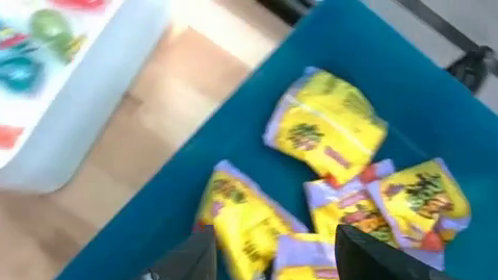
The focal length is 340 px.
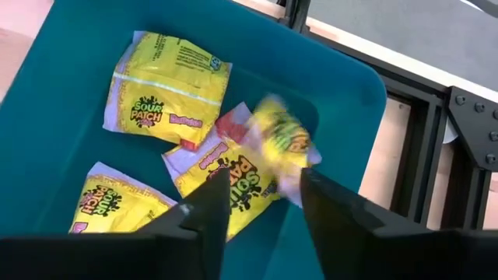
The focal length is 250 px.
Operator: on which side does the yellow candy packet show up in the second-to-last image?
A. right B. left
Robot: A
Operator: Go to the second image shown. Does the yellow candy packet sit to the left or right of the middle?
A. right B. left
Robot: B
